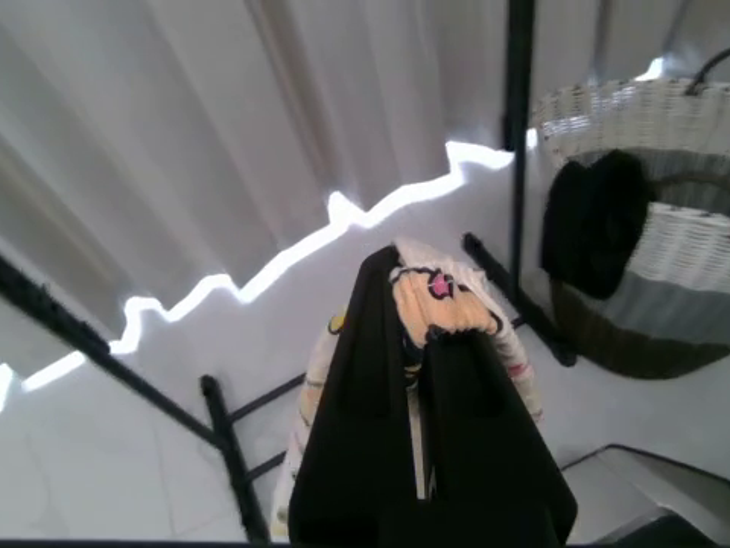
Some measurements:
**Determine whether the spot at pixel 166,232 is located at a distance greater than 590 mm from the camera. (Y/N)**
Y.

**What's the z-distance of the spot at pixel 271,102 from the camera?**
Approx. 1030 mm.

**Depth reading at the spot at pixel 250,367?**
Approx. 1157 mm.

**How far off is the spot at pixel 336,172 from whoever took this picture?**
Approx. 1245 mm.

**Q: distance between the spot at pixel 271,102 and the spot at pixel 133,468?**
Approx. 822 mm.

